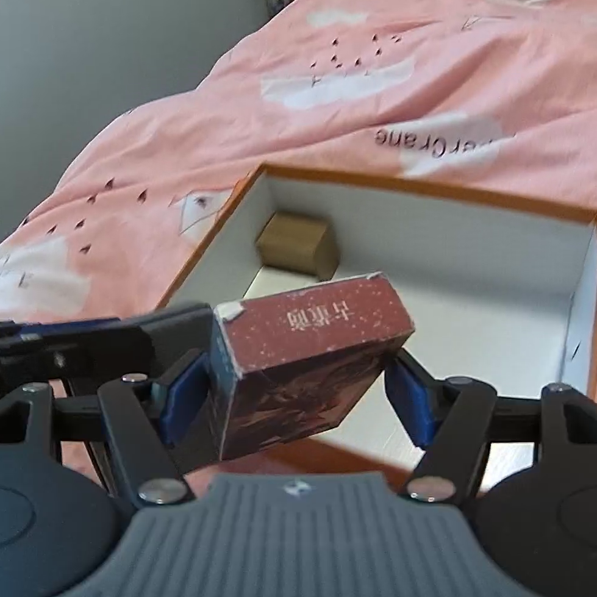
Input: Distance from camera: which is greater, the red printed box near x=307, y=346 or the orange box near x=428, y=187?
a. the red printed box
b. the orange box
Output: b
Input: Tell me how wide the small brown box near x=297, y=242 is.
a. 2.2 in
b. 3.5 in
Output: a
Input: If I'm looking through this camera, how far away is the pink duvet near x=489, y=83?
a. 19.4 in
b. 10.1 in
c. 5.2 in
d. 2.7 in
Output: a
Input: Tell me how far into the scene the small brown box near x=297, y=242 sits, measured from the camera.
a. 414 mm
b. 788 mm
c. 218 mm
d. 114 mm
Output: a
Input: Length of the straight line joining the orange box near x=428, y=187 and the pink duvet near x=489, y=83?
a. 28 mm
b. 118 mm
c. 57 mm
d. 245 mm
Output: d
